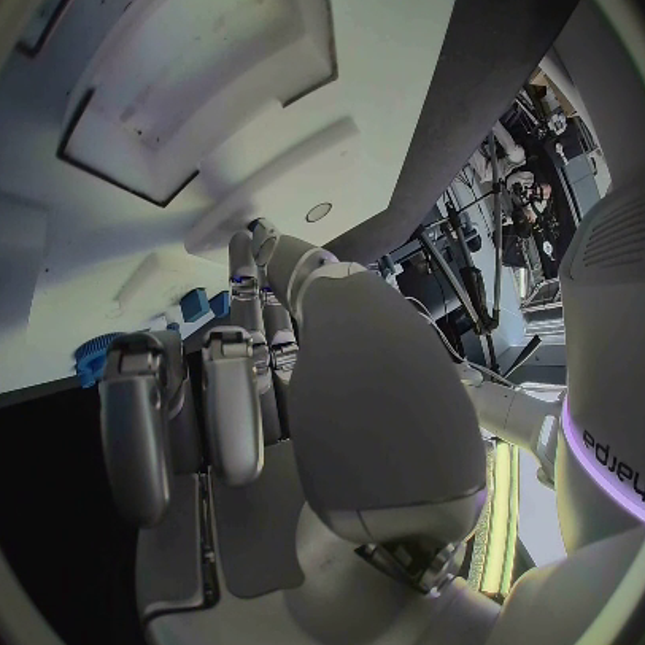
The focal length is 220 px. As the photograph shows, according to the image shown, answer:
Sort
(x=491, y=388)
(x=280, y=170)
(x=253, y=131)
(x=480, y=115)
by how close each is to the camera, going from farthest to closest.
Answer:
(x=491, y=388), (x=480, y=115), (x=280, y=170), (x=253, y=131)

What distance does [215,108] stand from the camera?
43 mm

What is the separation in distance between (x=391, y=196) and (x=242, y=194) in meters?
0.187

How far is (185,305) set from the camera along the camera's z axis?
0.158 meters

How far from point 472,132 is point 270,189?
0.699 feet

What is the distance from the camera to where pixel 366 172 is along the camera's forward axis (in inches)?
5.85

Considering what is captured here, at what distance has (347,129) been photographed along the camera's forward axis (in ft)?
0.314

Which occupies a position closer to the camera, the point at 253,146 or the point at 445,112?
the point at 253,146

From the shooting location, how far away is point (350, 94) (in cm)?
7.7

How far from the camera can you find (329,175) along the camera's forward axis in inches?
4.91

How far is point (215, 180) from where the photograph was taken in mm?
85

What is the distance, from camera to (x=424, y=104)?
4.00 inches

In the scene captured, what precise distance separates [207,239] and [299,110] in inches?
3.17

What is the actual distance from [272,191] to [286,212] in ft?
0.091

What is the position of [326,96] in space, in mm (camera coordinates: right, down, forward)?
(2, -78, 73)

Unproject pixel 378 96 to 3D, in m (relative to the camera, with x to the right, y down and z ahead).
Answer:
(0.029, -0.092, 0.083)

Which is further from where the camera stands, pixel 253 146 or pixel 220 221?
pixel 220 221

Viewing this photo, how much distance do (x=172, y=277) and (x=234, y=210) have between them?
68 mm

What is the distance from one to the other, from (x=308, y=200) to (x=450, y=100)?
122 millimetres

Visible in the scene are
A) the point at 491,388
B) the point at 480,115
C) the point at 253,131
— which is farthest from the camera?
the point at 491,388

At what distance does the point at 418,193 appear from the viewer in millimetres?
257

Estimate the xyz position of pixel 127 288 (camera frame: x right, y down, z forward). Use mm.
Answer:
(-131, -17, 108)
